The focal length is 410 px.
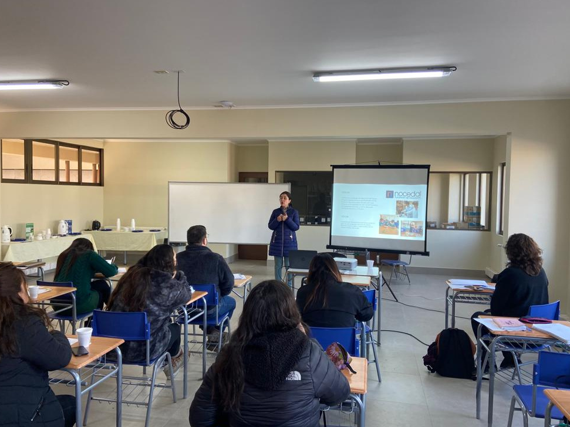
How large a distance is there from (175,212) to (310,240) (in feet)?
9.33

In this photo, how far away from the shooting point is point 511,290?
3092 millimetres

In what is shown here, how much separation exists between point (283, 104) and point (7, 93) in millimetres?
3570

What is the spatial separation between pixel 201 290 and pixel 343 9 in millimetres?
2373

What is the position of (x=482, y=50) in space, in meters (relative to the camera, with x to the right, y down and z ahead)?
(1.67, -1.38, 3.45)

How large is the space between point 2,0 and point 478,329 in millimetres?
3873

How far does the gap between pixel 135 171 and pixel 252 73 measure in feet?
18.9

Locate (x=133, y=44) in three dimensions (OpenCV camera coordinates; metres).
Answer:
(-1.29, -1.44, 3.45)

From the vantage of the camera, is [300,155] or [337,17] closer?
[337,17]

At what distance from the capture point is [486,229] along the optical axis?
302 inches

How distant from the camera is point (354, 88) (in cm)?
472

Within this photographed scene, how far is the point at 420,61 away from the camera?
151 inches

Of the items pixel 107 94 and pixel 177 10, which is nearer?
pixel 177 10

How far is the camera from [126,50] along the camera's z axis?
142 inches

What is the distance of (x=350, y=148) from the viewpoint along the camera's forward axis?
27.4 ft

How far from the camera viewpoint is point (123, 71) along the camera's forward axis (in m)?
4.23

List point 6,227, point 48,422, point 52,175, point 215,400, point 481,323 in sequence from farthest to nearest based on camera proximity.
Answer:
point 52,175, point 6,227, point 481,323, point 48,422, point 215,400

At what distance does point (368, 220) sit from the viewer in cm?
546

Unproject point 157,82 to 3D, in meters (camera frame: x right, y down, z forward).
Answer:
(-1.46, -1.50, 4.63)

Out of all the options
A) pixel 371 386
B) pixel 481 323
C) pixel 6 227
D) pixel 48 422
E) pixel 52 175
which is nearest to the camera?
pixel 48 422

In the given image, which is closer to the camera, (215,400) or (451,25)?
(215,400)

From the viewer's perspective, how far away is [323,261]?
2692mm

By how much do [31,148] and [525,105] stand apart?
7.83 metres
